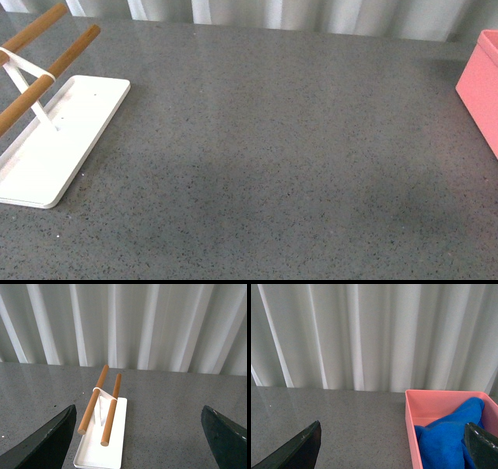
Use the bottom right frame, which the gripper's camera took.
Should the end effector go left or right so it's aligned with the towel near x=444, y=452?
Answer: Easy: right.
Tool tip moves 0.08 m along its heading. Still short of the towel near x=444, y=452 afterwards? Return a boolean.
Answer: true
